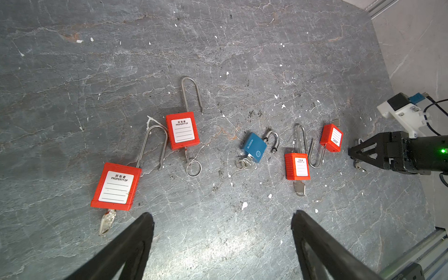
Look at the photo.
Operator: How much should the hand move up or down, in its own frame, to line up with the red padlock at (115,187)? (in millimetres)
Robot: Down by 43 millimetres
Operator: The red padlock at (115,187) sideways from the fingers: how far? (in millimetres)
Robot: Left by 120 millimetres
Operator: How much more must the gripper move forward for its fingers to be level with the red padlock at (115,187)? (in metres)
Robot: 0.073 metres
